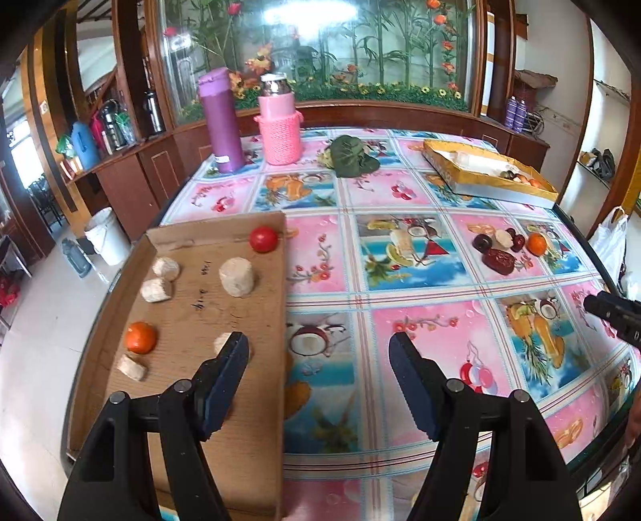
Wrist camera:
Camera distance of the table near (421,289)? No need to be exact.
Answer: 24cm.
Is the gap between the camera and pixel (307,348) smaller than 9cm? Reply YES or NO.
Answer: NO.
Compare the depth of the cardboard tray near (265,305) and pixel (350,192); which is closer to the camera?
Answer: The cardboard tray near (265,305).
